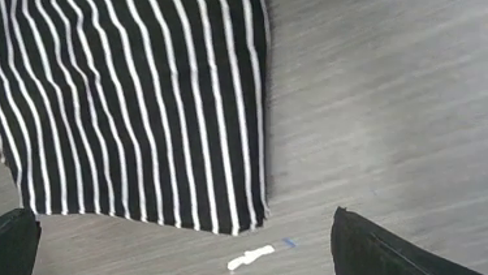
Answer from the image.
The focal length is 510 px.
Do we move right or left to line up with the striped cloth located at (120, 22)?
Left.
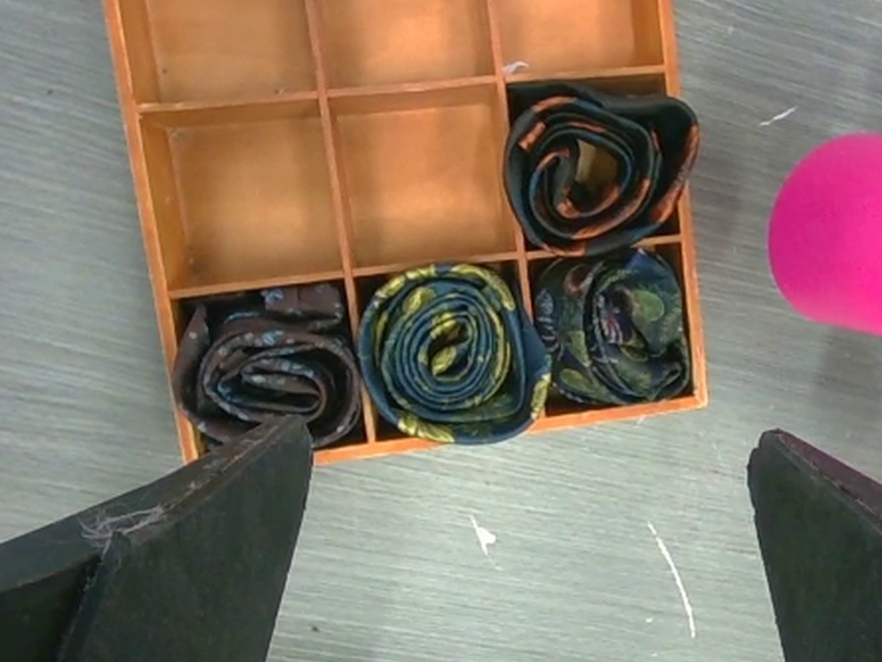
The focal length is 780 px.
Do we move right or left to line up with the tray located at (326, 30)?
Left.
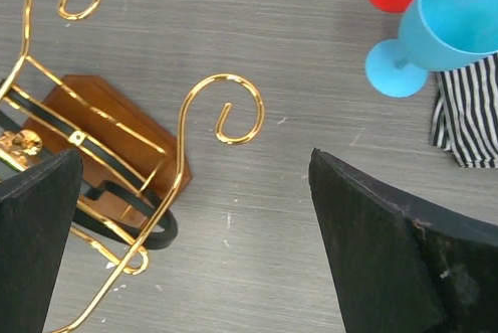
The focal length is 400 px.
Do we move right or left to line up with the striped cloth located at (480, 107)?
Right.
